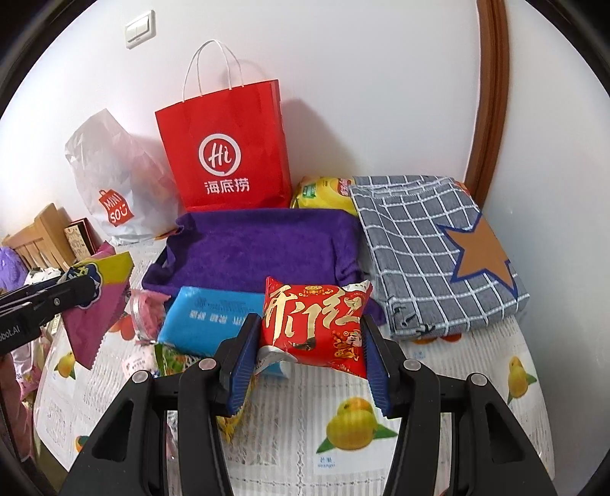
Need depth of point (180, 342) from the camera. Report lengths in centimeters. Roughly 22.2 centimeters.
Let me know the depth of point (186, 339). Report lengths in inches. Roughly 8.8 inches.
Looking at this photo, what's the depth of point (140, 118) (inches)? Roughly 15.0 inches.
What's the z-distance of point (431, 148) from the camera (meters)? Roughly 0.458 meters.
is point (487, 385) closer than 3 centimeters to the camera No.
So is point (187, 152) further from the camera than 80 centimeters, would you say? No.
